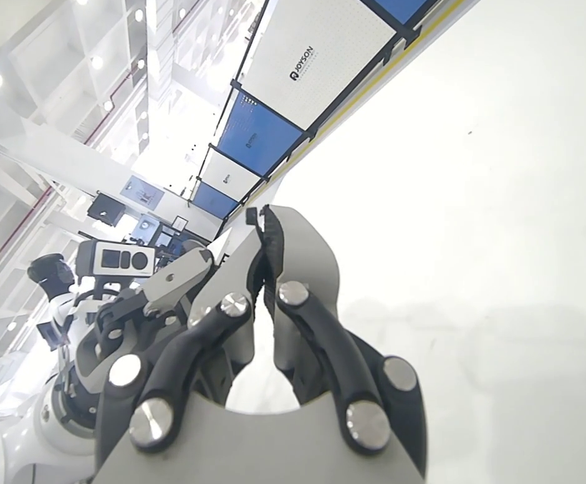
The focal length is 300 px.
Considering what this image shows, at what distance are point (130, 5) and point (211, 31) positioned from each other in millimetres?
1508

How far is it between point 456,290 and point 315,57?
2772 mm

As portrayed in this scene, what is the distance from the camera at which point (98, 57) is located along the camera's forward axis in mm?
4847

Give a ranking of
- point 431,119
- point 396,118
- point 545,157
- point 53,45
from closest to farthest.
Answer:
1. point 545,157
2. point 431,119
3. point 396,118
4. point 53,45

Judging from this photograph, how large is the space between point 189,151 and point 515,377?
6.281 m

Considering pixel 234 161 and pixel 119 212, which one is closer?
pixel 234 161

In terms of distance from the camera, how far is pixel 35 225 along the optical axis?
4.782 m

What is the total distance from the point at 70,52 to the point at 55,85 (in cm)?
68.2

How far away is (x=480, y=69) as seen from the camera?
270mm

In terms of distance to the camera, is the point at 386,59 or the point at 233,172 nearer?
the point at 386,59

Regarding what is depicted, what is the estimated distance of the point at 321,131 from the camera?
301.8 centimetres

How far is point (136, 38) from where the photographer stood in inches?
204.12

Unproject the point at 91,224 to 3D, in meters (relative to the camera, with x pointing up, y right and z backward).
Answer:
(0.376, -4.214, -5.487)

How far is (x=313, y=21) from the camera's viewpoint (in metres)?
2.157

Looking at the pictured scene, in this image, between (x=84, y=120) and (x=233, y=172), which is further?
(x=84, y=120)

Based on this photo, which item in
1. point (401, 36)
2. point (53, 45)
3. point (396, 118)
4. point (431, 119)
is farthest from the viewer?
point (53, 45)

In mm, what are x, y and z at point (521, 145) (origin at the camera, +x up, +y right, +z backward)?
(66, 154, -202)

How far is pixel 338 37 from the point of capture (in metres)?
2.223

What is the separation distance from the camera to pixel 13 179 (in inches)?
170.56

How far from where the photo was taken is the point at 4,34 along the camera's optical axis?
128.43 inches

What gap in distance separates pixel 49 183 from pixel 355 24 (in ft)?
19.462

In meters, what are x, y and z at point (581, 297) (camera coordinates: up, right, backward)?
(-0.025, 0.130, -0.140)

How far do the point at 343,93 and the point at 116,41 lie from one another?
197.65 inches
